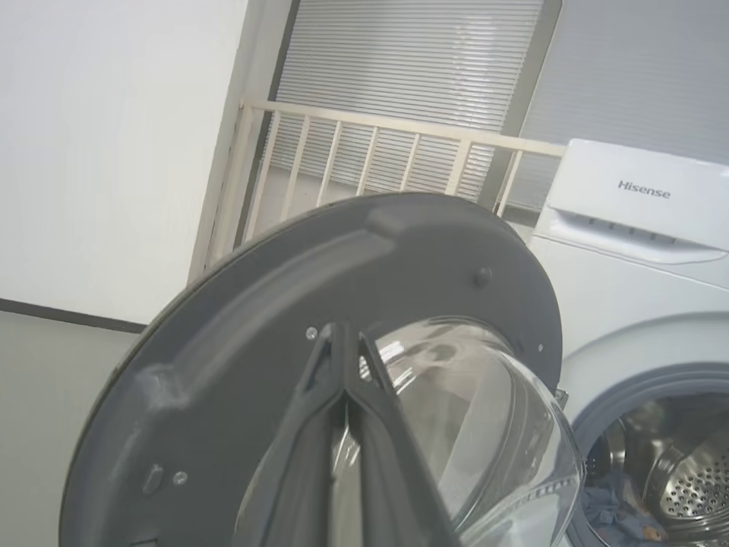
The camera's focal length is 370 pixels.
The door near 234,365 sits 7.1 inches from the camera.
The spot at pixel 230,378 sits 7.1 inches from the camera.
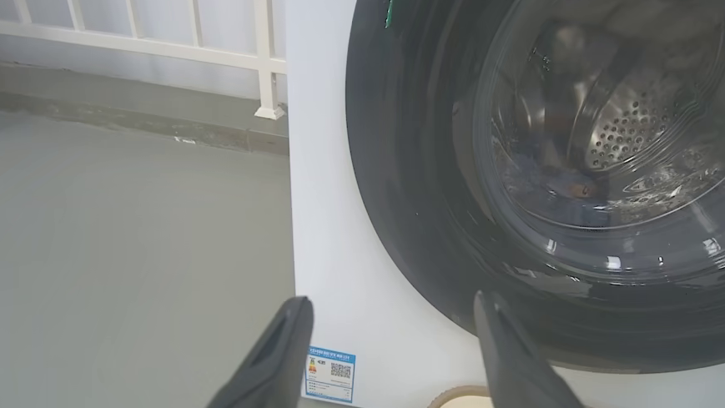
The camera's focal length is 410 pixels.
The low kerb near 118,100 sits 43.2 inches from the camera.
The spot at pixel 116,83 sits 45.9 inches from the camera.
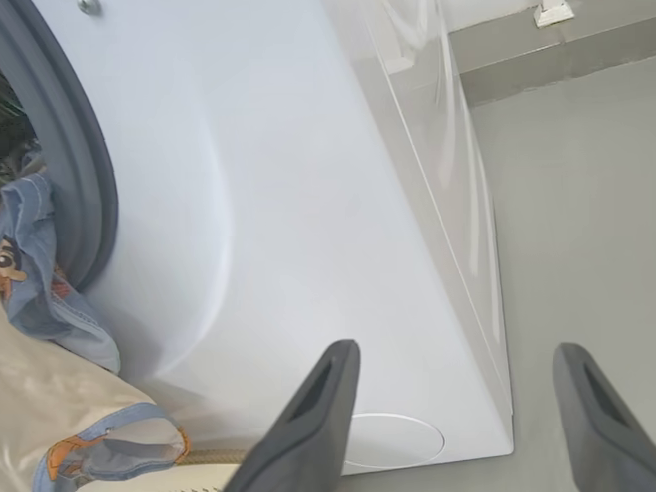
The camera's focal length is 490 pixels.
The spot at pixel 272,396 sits 13.5 inches from the camera.
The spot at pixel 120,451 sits 13.9 inches from the camera.
